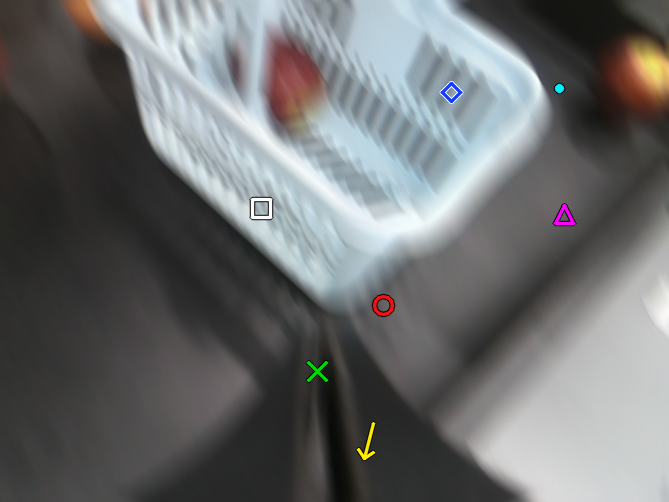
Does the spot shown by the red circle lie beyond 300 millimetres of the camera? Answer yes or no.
yes
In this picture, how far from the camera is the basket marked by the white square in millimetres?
342
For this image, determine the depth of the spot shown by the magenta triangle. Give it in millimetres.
489
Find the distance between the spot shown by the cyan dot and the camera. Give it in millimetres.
586
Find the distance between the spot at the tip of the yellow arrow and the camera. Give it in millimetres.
67
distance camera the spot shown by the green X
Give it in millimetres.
95
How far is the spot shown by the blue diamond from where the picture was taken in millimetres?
387
